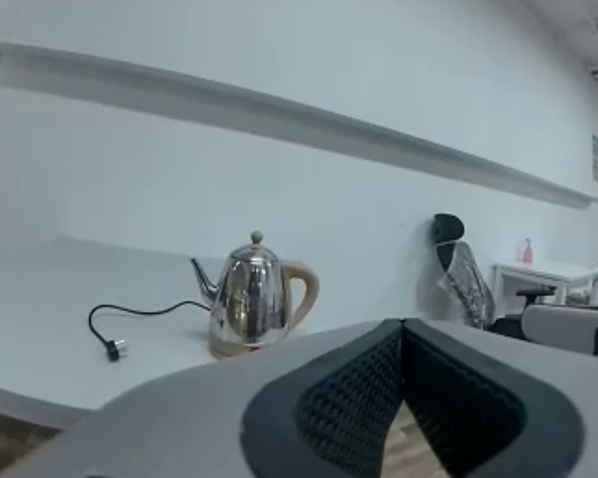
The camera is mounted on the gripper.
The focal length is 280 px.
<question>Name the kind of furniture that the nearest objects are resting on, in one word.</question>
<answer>Table</answer>
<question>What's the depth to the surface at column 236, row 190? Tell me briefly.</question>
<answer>Looks like 130 cm.</answer>
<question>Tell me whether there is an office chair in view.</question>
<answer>Yes, on the right side.</answer>
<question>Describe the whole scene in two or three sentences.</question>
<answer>A shiny metal kettle with a wood-colored handle sits on a white table, with a black power cord and plug lying beside it. Dark gripper fingers fill the bottom of the view. In the background on the right are an office chair with a black headrest and a small white table holding a pink bottle, all against a plain white wall with a long ledge.</answer>
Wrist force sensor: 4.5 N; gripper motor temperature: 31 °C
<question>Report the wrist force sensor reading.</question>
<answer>4.5 N</answer>
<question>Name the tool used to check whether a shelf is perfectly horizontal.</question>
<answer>A spirit level</answer>
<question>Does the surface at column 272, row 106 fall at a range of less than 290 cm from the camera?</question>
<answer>yep</answer>
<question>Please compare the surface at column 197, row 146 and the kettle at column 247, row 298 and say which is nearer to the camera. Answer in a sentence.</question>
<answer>The kettle at column 247, row 298 is nearer the lens.</answer>
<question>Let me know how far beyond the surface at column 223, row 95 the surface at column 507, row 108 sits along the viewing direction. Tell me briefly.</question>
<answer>Approximately 20 cm.</answer>
